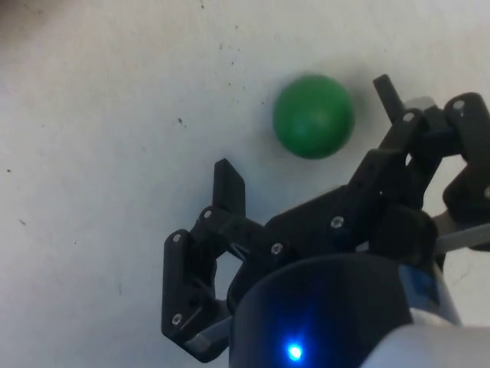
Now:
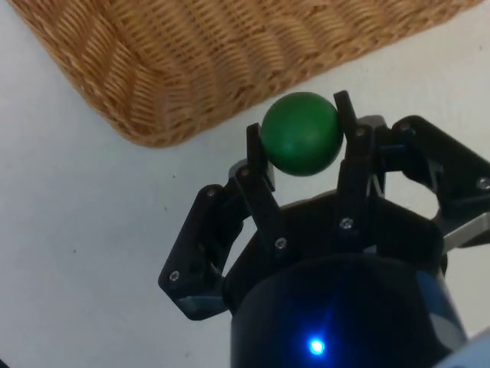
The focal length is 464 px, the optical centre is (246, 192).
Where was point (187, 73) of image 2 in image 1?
out of view
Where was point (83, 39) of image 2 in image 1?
out of view
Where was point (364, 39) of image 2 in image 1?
out of view
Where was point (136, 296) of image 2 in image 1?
[50, 351]
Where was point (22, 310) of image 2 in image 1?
out of view
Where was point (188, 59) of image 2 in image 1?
out of view
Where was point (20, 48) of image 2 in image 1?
out of view
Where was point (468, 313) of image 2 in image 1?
out of view
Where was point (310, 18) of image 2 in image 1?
out of view
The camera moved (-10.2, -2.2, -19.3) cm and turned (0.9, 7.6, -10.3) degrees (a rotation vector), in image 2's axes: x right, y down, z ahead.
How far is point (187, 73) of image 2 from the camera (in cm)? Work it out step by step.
Match in image 1: out of view, so can't triangulate
Depth by eye ~ 37.1 cm
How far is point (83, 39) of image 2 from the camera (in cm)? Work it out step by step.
Match in image 1: out of view, so can't triangulate
Depth by eye ~ 32.3 cm
